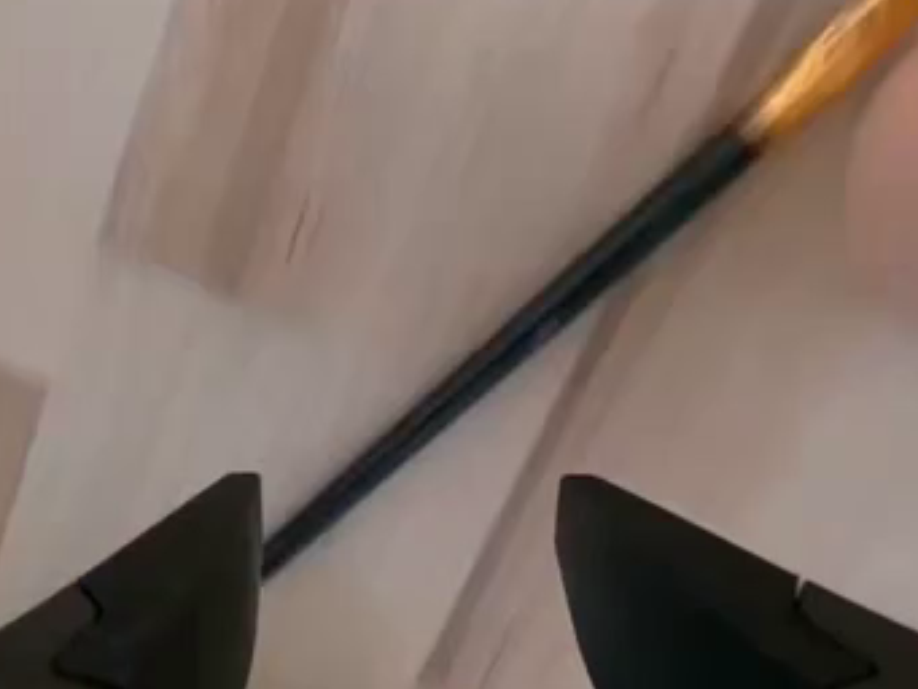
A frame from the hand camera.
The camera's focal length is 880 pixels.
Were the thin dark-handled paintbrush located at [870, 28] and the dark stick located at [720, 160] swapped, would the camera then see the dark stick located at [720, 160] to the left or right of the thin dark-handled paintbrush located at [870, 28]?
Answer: right
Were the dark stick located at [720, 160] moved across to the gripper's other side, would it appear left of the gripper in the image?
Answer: yes
